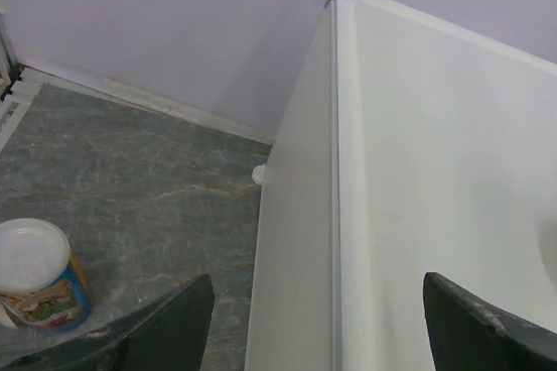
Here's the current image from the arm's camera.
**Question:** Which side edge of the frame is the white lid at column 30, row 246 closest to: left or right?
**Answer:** left

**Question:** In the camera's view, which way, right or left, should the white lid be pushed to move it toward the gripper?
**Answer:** right

